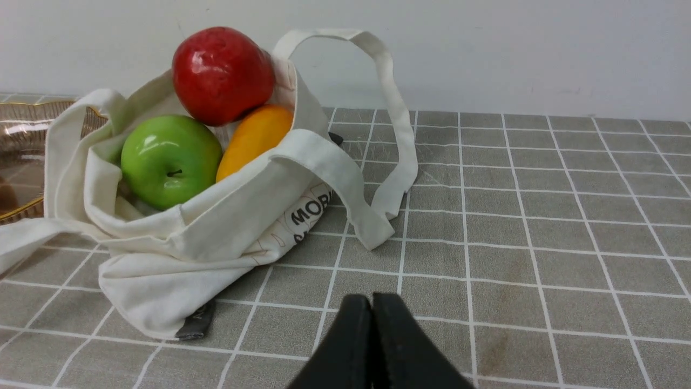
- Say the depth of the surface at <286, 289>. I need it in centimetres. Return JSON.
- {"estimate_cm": 34.6}
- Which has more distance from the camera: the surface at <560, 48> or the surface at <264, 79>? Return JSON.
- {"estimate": "surface at <560, 48>"}
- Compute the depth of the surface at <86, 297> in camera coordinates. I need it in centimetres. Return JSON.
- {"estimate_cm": 34.5}
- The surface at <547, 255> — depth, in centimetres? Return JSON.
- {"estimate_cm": 36.6}
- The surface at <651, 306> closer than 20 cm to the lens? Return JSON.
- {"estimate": false}
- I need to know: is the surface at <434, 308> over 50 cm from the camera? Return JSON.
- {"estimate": false}
